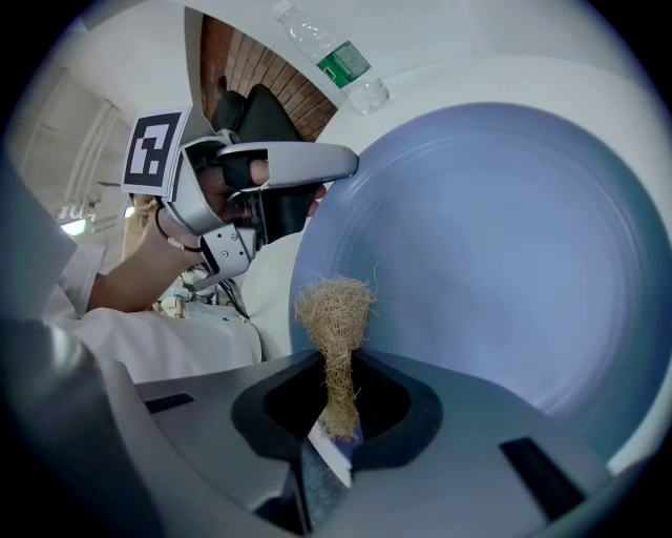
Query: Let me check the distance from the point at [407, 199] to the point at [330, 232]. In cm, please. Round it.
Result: 7 centimeters
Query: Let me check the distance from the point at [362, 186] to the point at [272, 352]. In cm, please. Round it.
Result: 23 centimeters
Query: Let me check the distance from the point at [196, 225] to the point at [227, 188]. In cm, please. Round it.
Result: 3 centimeters
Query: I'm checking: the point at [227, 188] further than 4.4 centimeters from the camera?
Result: yes
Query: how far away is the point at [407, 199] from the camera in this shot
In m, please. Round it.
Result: 0.12 meters
